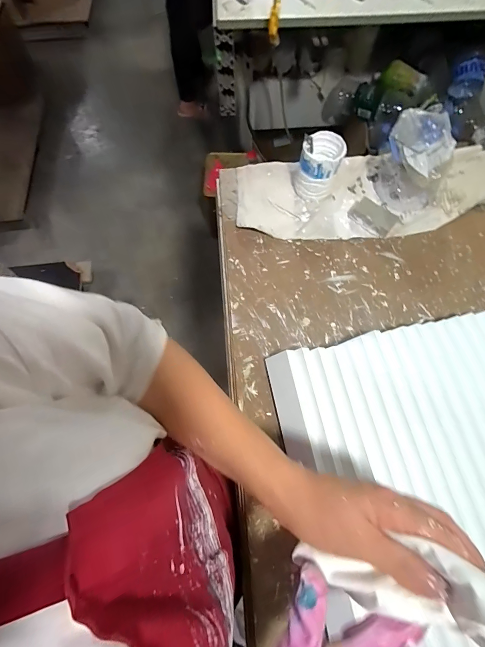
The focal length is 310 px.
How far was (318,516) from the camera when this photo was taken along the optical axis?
0.712 ft

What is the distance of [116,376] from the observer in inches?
10.17

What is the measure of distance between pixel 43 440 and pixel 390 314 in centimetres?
45.9

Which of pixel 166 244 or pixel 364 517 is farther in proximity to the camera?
pixel 166 244

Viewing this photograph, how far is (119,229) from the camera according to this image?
68.17 inches

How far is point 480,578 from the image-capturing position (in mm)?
176

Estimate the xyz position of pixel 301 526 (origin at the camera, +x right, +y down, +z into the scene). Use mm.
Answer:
(41, 142, 218)

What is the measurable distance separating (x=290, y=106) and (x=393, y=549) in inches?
60.38

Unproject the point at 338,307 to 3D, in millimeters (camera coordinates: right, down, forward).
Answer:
(146, -25, 478)

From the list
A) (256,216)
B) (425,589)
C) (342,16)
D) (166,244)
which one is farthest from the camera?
(166,244)

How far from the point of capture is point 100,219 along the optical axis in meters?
1.733

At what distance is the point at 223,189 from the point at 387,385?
0.421 m

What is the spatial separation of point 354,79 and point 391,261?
110.8 centimetres

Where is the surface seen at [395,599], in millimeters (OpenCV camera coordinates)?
(98, 176, 199)

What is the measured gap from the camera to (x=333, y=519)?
0.701 feet

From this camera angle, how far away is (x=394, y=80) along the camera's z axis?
3.452 ft

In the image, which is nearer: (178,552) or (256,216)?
(178,552)

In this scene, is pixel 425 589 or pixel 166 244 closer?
pixel 425 589

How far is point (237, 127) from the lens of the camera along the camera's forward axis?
1.258m

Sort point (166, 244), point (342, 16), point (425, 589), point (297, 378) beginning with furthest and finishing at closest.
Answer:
point (166, 244) > point (342, 16) > point (297, 378) > point (425, 589)

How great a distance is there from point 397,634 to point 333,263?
16.81 inches

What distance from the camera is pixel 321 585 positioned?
20.9cm

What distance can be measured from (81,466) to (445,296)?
52.3cm
